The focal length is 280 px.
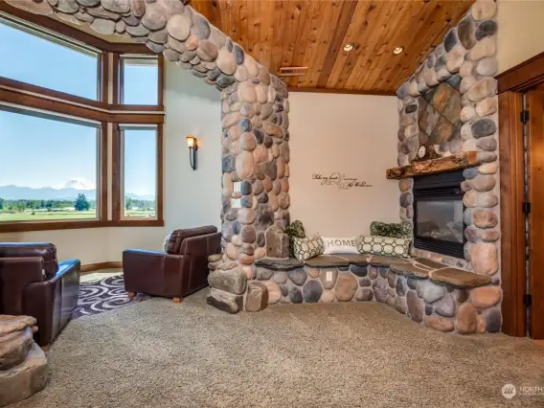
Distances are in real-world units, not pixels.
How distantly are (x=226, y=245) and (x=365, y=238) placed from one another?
1846mm

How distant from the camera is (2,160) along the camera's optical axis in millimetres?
4169

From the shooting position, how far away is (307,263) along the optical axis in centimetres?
331

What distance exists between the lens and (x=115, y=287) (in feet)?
13.0

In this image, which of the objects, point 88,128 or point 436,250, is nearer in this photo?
point 436,250

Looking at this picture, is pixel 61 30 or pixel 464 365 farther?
pixel 61 30

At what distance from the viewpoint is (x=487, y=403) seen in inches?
65.3

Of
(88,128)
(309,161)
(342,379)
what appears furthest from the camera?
(88,128)

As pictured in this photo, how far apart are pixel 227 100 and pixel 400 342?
10.1 feet

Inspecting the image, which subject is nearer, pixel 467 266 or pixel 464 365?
pixel 464 365

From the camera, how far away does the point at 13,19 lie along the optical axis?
4192mm

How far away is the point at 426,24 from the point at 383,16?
487mm

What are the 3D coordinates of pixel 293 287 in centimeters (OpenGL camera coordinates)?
(26, -101, -335)

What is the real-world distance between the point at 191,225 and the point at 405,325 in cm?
363

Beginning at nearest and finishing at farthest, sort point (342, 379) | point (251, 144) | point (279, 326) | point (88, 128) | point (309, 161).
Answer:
point (342, 379) → point (279, 326) → point (251, 144) → point (309, 161) → point (88, 128)

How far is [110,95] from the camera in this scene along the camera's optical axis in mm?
5115

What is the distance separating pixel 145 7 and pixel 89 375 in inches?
111

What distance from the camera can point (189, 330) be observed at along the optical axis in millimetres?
2597

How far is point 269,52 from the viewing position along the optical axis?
3.26 meters

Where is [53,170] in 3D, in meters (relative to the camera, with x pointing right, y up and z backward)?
(-3.74, 0.58, -4.65)

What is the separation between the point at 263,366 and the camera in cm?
201

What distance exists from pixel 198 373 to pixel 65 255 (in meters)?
4.04

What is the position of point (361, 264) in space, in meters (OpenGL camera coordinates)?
(1.09, -0.75, -3.43)
